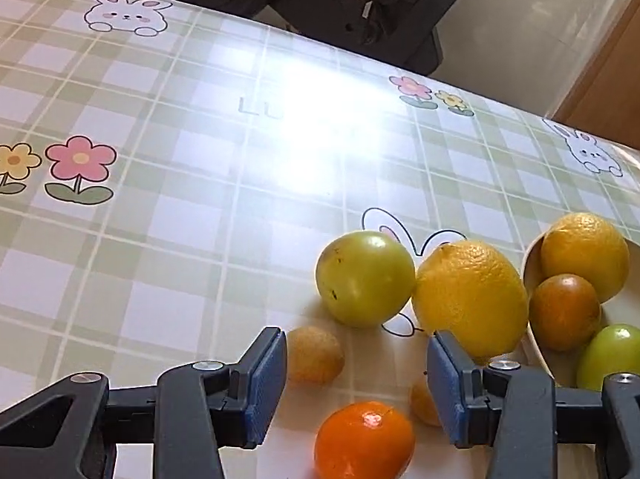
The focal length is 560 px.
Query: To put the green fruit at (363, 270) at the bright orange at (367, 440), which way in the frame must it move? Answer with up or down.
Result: Down.
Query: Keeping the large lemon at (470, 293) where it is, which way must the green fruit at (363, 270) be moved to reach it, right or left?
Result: Right.
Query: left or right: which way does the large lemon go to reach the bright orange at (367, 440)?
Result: Left.
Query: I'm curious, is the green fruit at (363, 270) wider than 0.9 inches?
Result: Yes.
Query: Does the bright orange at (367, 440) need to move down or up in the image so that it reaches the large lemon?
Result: Up.
